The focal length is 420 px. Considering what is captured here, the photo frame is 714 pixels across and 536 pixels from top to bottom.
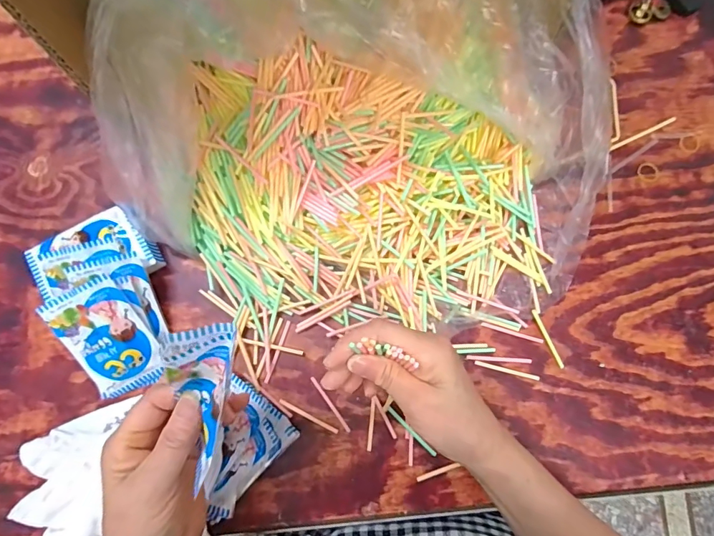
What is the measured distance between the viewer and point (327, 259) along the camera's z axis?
42.4cm

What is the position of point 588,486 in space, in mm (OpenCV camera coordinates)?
(217, 204, 370)

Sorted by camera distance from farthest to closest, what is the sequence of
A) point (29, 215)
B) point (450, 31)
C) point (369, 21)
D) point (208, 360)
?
point (29, 215), point (450, 31), point (369, 21), point (208, 360)

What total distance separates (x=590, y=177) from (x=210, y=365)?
1.118 ft

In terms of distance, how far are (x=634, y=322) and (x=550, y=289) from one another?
9.2 centimetres

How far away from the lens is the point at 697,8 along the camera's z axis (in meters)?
0.456

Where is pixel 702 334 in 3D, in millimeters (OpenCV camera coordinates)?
(339, 65, 384)

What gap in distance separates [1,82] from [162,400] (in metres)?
0.444

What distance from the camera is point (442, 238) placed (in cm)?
40.8

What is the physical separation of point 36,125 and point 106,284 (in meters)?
0.223

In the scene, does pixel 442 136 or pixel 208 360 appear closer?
pixel 208 360

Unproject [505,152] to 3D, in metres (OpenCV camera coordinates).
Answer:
(0.145, -0.111, 0.402)

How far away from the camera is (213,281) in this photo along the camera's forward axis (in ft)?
1.414

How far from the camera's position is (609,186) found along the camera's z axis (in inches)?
16.62

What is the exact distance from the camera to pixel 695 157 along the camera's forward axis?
421 millimetres

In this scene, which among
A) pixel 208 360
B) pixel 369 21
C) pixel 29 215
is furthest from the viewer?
pixel 29 215

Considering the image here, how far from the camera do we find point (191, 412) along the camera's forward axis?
0.919 ft

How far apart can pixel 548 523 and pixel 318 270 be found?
0.281 metres

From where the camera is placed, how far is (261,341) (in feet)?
1.381

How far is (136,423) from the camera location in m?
0.280

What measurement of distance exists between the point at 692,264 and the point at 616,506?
2.582ft

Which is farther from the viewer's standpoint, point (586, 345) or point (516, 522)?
point (586, 345)
